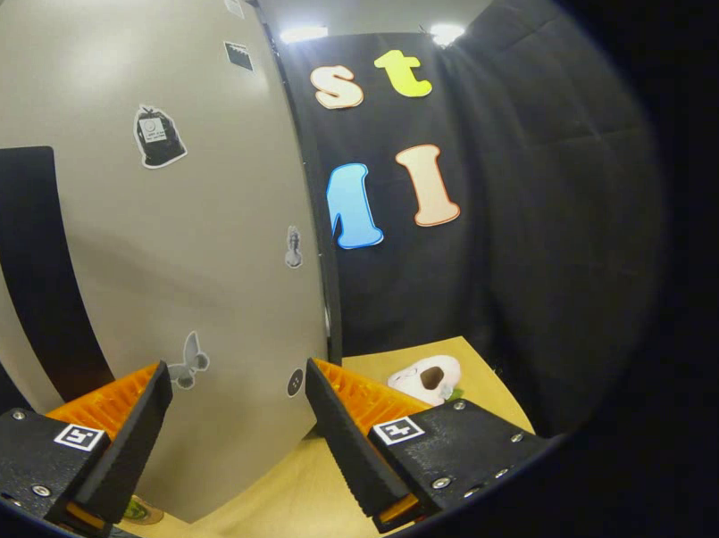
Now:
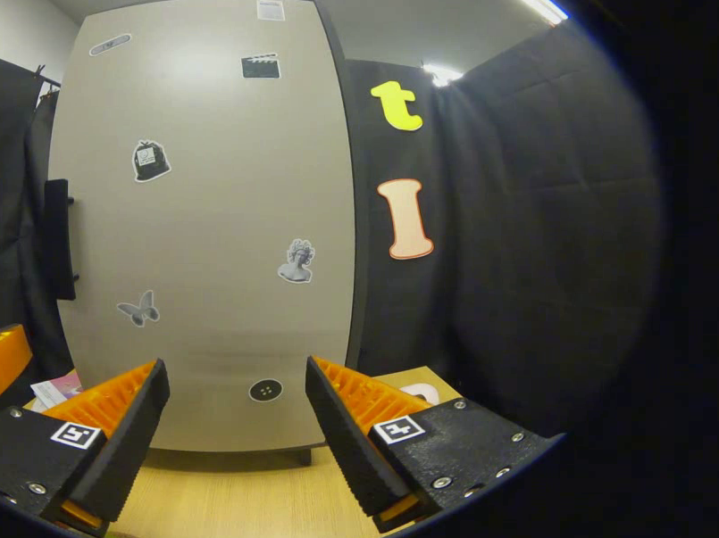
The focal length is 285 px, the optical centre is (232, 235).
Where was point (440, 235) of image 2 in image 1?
[466, 198]
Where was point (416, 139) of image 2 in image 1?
[428, 104]
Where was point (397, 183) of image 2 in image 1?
[415, 150]
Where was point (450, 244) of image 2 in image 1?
[478, 206]
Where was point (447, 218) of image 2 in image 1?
[470, 180]
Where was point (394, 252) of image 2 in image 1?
[420, 219]
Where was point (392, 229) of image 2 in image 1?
[415, 197]
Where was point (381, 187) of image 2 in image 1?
[399, 156]
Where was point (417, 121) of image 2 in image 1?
[426, 86]
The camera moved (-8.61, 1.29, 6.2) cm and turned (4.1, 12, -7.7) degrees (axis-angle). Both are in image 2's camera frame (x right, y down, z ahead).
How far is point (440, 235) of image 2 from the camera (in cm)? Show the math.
Same point in image 1: (466, 198)
Lens distortion: too large to triangulate
Depth by eye ≈ 73.7 cm
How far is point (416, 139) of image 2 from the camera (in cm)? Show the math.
Same point in image 1: (428, 104)
Lens distortion: too large to triangulate
Depth by eye ≈ 80.5 cm
